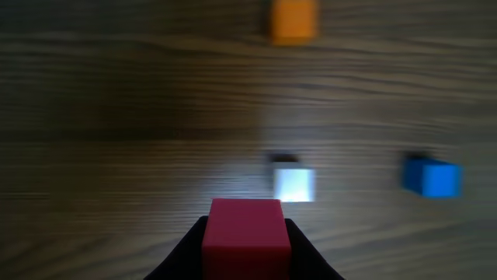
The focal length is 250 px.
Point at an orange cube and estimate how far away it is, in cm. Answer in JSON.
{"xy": [293, 35], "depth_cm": 17.9}
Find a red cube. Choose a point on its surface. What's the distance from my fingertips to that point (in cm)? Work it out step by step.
Where the fingertips would meet: pixel (243, 234), depth: about 9.6 cm
Red cube: pixel (245, 244), depth: about 7.1 cm
Forward = object depth - fingertip depth = 7.1 - 9.6 = -2.5 cm
Right of the fingertips: about 0.1 cm
Down from the fingertips: about -0.6 cm
Straight-line distance = sqrt(forward^2 + right^2 + down^2) = sqrt((-2.5)^2 + 0.1^2 + (-0.6)^2) = 2.6 cm
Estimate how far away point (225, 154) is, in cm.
21.1
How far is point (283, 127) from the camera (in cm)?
21.2
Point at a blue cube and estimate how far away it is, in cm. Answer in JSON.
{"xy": [432, 176], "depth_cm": 19.8}
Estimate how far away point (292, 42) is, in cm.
19.5
